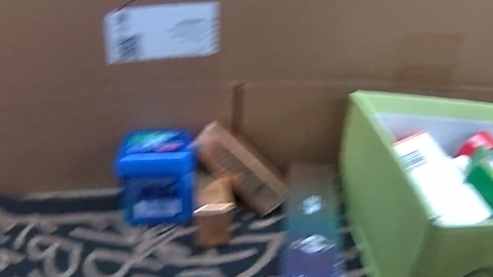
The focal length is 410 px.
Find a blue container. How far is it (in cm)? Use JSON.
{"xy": [153, 162], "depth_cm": 27.2}
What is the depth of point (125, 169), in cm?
26.9
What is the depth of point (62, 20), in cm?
23.9
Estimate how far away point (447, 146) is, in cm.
35.4
